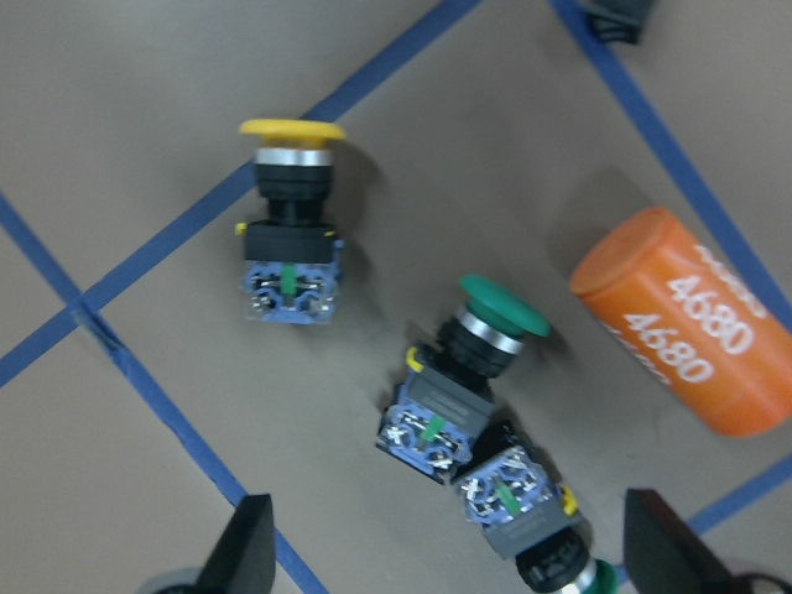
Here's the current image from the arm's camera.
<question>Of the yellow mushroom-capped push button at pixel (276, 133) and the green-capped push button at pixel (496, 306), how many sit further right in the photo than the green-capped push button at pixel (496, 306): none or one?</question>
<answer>none</answer>
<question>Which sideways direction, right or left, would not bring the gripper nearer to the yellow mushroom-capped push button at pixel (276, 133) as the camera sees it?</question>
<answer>right</answer>
